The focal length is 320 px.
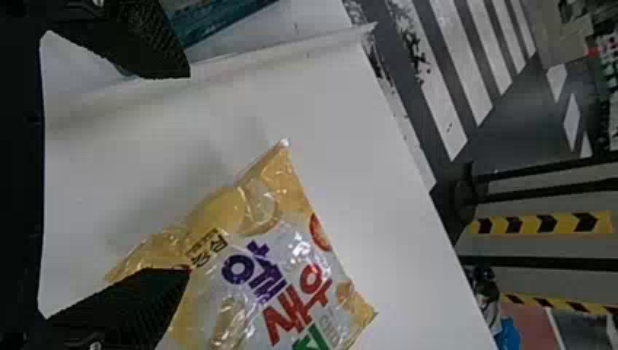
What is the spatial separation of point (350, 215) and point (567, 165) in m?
2.414

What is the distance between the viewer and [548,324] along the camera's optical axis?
127.58 inches

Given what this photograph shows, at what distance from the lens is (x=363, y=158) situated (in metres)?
0.499

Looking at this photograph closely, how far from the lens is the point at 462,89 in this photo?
277.8cm

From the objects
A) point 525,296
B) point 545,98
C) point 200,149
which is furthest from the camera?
point 545,98

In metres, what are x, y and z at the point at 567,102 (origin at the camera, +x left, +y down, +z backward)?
(-5.068, -1.388, -6.137)

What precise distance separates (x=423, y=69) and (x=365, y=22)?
67.1 centimetres

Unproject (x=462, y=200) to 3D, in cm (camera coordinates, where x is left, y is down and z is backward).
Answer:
(-112.4, 19.8, -230.6)

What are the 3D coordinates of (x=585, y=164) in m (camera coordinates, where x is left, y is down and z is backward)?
(-1.841, -0.063, -2.088)

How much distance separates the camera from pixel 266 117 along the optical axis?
15.30 inches

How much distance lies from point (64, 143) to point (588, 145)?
29.815 feet

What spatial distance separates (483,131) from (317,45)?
2.950 meters

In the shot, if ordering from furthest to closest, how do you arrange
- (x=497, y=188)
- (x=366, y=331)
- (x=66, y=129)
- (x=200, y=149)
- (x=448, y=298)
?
(x=497, y=188) → (x=448, y=298) → (x=366, y=331) → (x=200, y=149) → (x=66, y=129)

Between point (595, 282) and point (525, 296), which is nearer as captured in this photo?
point (595, 282)

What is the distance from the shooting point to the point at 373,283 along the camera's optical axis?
0.468 meters

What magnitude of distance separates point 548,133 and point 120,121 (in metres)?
5.737

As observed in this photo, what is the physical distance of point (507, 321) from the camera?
2.401 meters

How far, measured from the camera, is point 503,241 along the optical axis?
2271mm

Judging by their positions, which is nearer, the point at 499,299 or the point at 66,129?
the point at 66,129

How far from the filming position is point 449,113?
2516 mm

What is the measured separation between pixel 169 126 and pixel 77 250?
5.22 inches

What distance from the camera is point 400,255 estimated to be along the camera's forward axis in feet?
1.708

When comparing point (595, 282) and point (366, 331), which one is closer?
point (366, 331)
